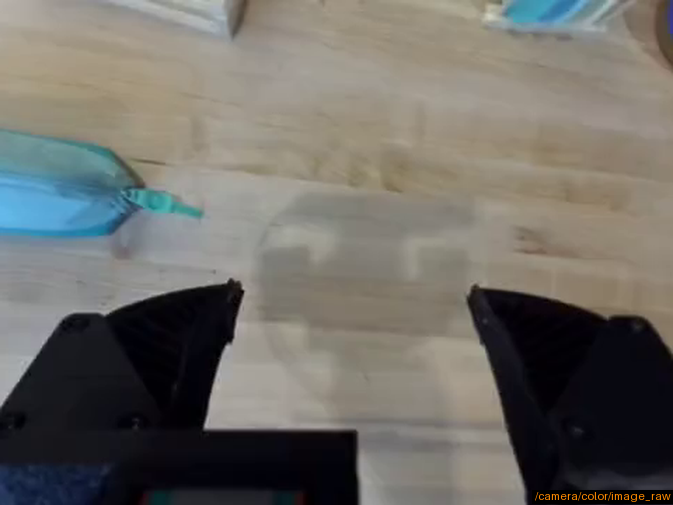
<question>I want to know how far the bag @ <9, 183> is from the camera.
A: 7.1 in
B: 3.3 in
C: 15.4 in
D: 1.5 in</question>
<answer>C</answer>
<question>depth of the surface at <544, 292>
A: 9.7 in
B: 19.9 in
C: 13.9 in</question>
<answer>B</answer>
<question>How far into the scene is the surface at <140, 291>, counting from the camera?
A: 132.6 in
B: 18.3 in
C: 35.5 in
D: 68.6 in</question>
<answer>B</answer>
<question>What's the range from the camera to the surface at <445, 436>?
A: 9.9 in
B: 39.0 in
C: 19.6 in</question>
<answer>C</answer>
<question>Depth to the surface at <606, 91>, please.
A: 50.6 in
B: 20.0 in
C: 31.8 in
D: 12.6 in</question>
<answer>B</answer>
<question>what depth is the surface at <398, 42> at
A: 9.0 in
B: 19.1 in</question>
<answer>B</answer>
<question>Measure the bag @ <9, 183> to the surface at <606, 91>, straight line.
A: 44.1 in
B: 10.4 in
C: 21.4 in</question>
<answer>C</answer>
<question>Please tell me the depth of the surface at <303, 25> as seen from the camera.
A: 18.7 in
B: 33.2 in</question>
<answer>A</answer>
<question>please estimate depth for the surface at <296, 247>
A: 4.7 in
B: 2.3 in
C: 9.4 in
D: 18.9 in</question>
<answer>D</answer>
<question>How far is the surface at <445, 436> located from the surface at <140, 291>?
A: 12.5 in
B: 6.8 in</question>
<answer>A</answer>
